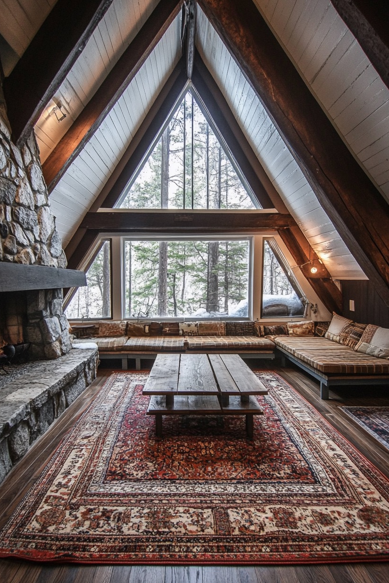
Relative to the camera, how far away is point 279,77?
2.53 m

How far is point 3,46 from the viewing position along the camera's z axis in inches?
92.8

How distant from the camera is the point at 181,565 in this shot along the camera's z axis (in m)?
1.41

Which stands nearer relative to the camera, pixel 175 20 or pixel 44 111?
pixel 44 111

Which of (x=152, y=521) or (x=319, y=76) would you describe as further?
(x=319, y=76)

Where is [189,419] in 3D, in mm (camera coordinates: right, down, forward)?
(-52, 1245, 2887)

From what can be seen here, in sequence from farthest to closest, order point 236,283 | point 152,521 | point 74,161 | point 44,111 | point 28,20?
1. point 236,283
2. point 74,161
3. point 44,111
4. point 28,20
5. point 152,521

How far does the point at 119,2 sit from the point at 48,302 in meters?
3.03

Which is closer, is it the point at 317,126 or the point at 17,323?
the point at 317,126

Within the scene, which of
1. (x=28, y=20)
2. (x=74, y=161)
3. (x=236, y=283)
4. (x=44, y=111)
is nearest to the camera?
(x=28, y=20)

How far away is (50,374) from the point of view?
9.31 ft

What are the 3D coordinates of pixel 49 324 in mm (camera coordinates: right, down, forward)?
(-1644, 377, 3302)

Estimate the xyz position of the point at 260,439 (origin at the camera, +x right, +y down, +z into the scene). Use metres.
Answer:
(0.55, 1.25, 2.52)

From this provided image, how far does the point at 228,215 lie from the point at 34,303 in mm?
3158

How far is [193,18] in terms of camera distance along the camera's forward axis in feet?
13.1

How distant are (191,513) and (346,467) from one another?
118 cm

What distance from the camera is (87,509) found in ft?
5.60

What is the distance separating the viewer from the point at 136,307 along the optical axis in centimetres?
531

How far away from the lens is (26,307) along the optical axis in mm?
3201

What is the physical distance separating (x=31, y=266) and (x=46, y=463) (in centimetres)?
157

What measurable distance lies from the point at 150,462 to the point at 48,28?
11.5 ft

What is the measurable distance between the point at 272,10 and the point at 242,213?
8.66ft

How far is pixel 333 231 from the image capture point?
3976mm
